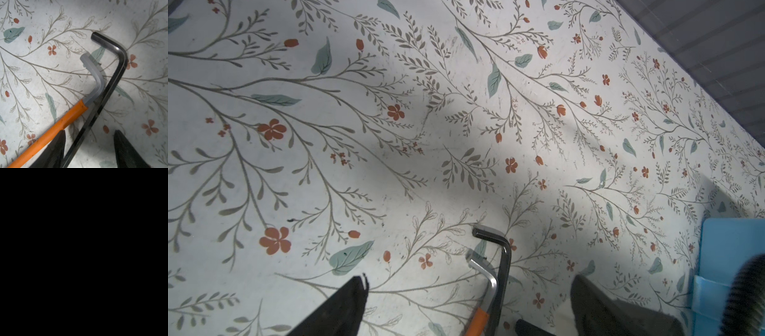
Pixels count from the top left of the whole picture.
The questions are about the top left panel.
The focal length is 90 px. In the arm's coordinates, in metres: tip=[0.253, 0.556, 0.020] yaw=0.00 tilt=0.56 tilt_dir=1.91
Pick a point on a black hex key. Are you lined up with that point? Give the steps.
Black hex key: pixel (106, 93)
Going straight down, the gripper lands at: (90, 132)
Gap right in the image ≈ 0.017 m
Gap up in the image ≈ 0.040 m
Image right, in the arm's axes = (cos(yaw), sin(yaw)) = (cos(0.00), sin(0.00)) = (1.000, 0.000)
Image up, in the arm's axes = (-sin(yaw), cos(yaw)) = (0.000, 1.000)
Move = gap right × image right + gap up × image up = 0.017 × (1.000, 0.000) + 0.040 × (0.000, 1.000) = (0.017, 0.040) m
Target = tip + move = (0.253, 0.556) + (0.017, 0.040) = (0.270, 0.596) m
Distance to move = √(0.017² + 0.040²) = 0.043 m
Lined up (within 0.02 m)? 0.043 ≥ 0.02, so no
